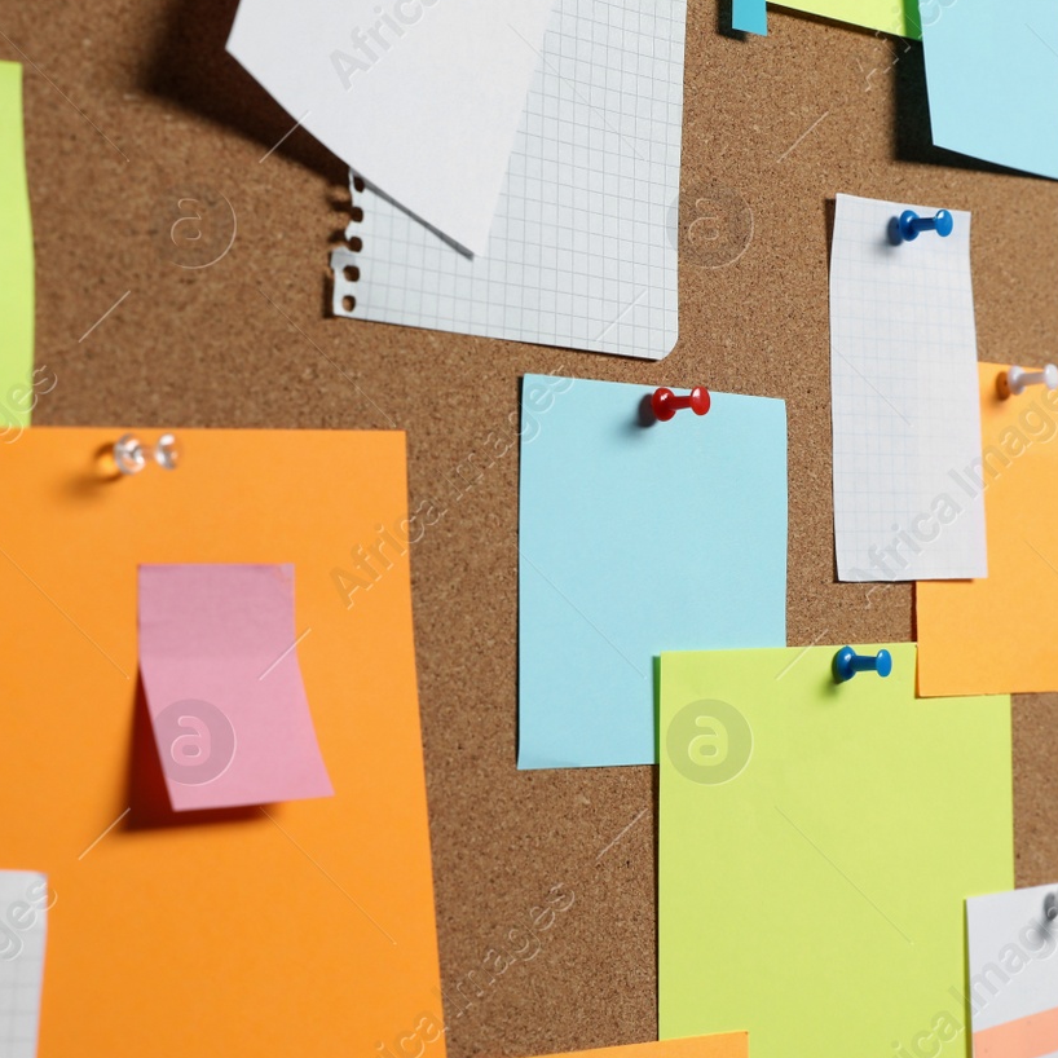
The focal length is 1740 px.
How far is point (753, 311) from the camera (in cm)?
37.4
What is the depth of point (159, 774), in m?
0.315
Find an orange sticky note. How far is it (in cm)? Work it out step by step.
Position in the image: (1027, 563)
Edge pixels: (1010, 691), (1044, 384)
Span in pixels = sqrt((1044 - 1010)^2 + (691 - 384)^2) = 309 px
Physical span: about 7.3 cm
Distance = focal length * physical span / span in pixels = 1740 * 7.3 / 309 = 41.1 cm
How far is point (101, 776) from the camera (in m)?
0.311
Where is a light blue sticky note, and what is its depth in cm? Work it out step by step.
Position in the image: (636, 556)
Edge pixels: (561, 763), (715, 391)
Span in pixels = sqrt((715 - 561)^2 + (763 - 391)^2) = 403 px
Physical span: about 8.3 cm
Distance = focal length * physical span / span in pixels = 1740 * 8.3 / 403 = 35.8 cm
